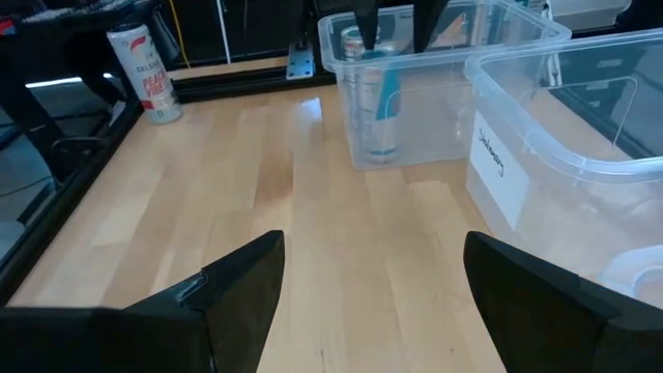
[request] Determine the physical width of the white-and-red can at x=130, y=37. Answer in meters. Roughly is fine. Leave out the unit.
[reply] 0.06
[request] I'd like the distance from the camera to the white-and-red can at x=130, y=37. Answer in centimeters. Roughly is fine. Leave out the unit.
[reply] 50
